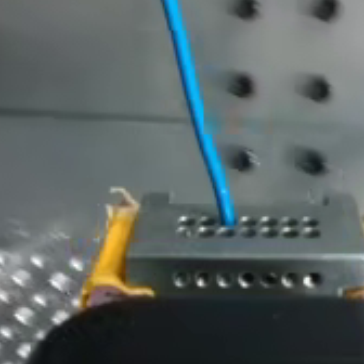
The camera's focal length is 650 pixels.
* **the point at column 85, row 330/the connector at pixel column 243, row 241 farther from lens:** The connector at pixel column 243, row 241
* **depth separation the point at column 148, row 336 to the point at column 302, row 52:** 17.0 centimetres
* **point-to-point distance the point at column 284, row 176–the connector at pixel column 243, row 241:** 15.7 centimetres
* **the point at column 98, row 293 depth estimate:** 11.4 centimetres
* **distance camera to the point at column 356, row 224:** 11.5 centimetres
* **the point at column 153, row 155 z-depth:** 28.2 centimetres
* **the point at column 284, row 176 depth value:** 26.6 centimetres
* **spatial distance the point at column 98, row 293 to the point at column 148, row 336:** 3.5 centimetres
